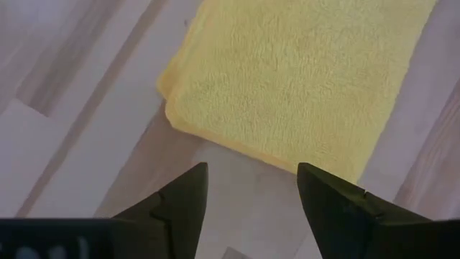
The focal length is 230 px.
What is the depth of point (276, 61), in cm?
16.3
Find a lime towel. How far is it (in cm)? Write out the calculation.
Location: (280, 80)
Edge pixels: (193, 22), (395, 98)
Apparent span = sqrt((395 - 193)**2 + (98 - 22)**2) = 216 px
Physical span ~ 15.4 cm
Distance = focal length * physical span / apparent span = 230 * 15.4 / 216 = 16.4 cm
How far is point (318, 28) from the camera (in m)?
0.165
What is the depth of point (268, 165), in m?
0.161
